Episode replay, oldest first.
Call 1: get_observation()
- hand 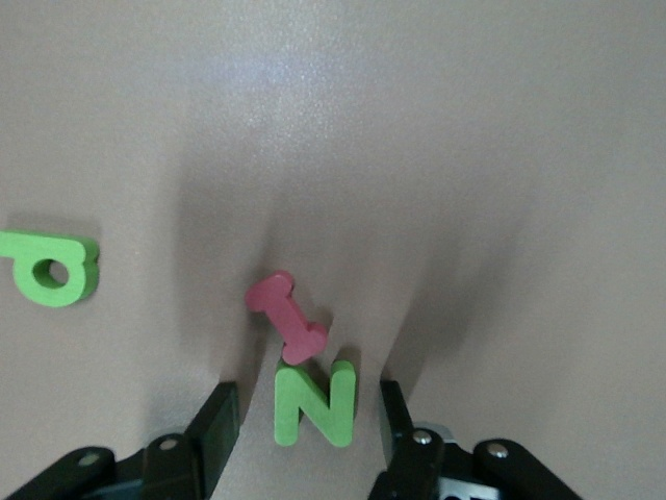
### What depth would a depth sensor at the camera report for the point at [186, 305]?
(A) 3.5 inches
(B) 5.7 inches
(B) 5.7 inches

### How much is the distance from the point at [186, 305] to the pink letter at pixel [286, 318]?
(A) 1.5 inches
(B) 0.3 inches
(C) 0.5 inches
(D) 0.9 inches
(A) 1.5 inches

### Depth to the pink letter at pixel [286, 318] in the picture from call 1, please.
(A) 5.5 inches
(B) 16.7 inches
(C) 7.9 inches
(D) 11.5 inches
(A) 5.5 inches

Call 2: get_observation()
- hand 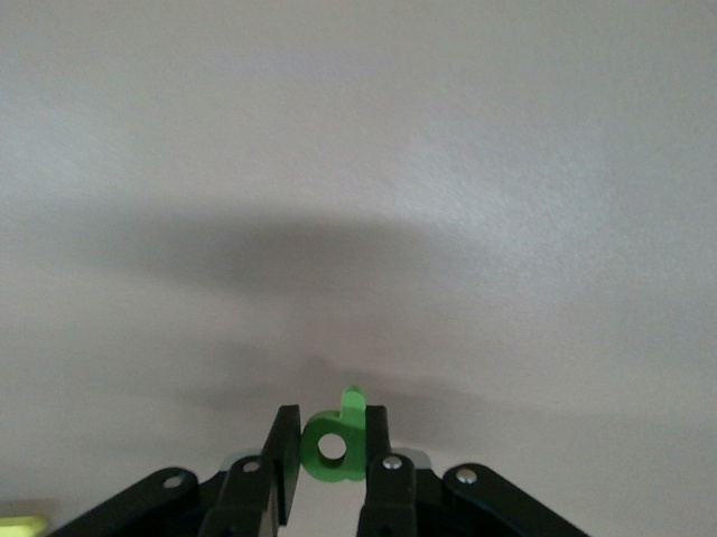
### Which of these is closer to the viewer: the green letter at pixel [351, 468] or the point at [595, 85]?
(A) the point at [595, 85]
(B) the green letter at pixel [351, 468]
(B) the green letter at pixel [351, 468]

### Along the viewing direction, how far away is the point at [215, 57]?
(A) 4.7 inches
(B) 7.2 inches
(B) 7.2 inches

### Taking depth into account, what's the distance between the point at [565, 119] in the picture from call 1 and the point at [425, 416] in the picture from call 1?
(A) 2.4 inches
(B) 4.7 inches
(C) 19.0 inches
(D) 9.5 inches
(B) 4.7 inches

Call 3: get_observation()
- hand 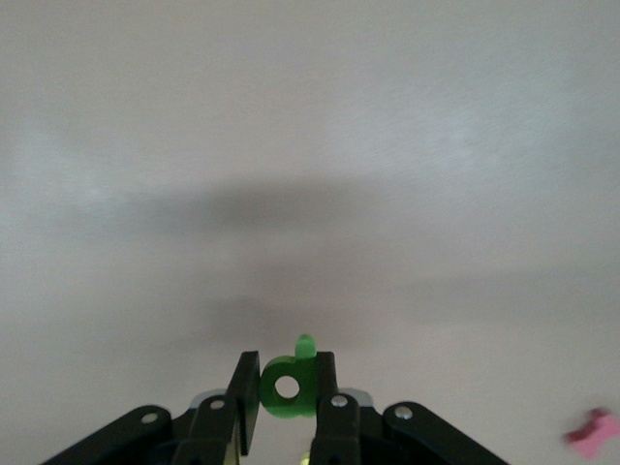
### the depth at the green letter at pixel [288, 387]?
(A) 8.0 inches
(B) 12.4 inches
(A) 8.0 inches

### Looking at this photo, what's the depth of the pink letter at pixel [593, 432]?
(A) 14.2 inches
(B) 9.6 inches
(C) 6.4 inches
(B) 9.6 inches

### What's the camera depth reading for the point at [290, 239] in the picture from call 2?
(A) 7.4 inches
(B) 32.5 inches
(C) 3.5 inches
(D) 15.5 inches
(A) 7.4 inches

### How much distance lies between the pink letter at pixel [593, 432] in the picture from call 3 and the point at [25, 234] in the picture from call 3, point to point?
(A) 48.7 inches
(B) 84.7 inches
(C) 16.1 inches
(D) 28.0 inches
(C) 16.1 inches

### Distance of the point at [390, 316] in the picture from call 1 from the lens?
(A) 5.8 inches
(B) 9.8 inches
(A) 5.8 inches

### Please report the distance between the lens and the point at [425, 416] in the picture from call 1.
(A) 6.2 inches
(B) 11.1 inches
(A) 6.2 inches

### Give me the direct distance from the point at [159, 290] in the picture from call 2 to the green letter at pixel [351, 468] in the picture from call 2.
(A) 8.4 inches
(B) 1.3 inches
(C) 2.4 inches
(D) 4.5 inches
(D) 4.5 inches

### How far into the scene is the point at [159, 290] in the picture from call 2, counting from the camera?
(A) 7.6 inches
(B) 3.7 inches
(A) 7.6 inches

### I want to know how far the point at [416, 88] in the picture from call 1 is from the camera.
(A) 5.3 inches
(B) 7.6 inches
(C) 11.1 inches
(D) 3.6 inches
(A) 5.3 inches

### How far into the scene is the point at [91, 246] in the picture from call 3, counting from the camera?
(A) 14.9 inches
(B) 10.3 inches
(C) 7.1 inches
(B) 10.3 inches

